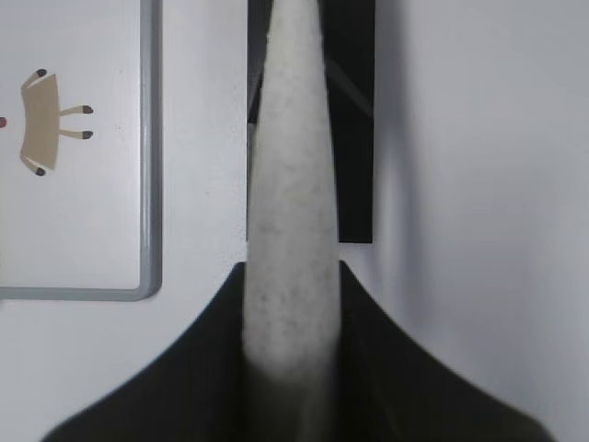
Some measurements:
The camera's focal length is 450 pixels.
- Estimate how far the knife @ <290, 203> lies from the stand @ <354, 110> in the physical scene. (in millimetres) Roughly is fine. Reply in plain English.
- approx 162 millimeters
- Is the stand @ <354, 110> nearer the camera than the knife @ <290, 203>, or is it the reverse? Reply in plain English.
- The knife sits closer.
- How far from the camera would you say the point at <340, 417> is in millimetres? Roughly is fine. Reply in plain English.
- I'd say 86 millimeters.
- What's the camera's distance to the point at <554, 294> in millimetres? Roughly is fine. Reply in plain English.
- Approximately 269 millimeters.
